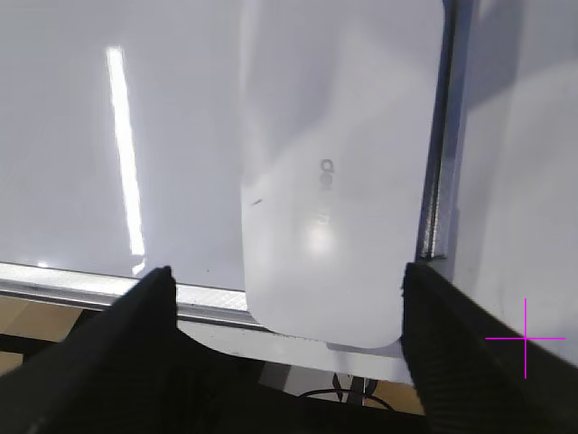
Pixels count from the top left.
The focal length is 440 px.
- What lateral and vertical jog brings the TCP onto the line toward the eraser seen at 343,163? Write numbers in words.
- Right by two centimetres, then up by three centimetres.
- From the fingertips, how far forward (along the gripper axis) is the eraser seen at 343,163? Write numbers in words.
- Three centimetres.
